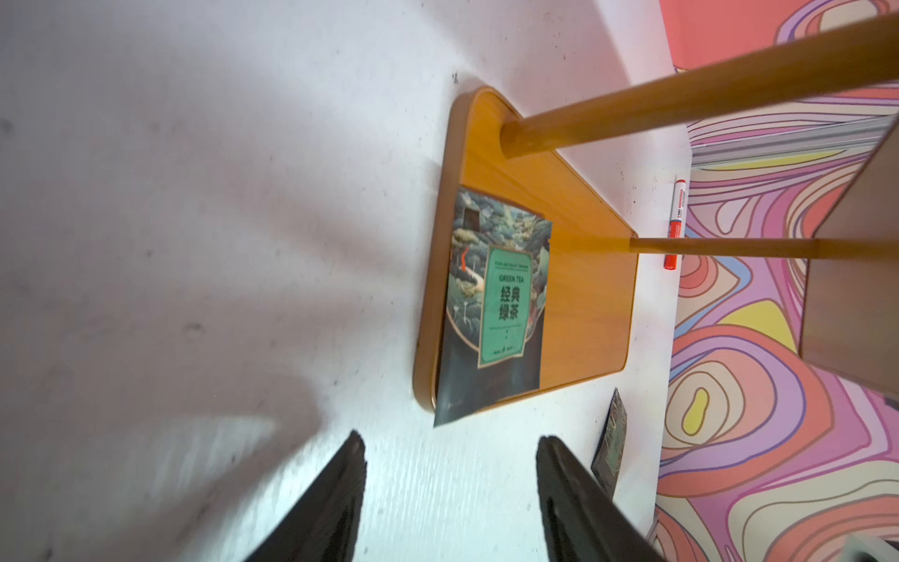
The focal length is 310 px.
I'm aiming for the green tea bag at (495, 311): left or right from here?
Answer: right
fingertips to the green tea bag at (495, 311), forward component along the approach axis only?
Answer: approx. 0.059 metres
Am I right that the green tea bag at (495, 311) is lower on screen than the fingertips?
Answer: no
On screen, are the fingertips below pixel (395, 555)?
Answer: no
